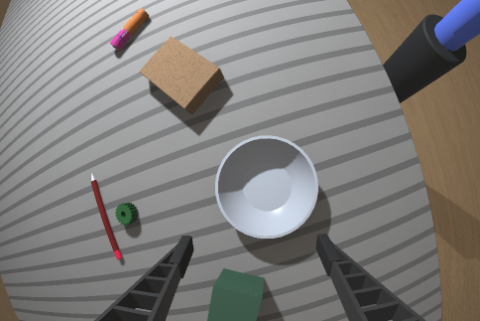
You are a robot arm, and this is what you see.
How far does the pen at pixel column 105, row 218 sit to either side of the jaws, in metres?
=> 0.200 metres left
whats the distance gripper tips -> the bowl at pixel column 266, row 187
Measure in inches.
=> 5.1 inches
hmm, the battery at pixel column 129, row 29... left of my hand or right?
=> Left
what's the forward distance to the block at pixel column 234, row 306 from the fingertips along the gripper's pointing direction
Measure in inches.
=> 2.0 inches
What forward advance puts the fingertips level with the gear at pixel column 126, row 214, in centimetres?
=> 12.0 centimetres
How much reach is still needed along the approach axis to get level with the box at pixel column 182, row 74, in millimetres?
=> 152 millimetres
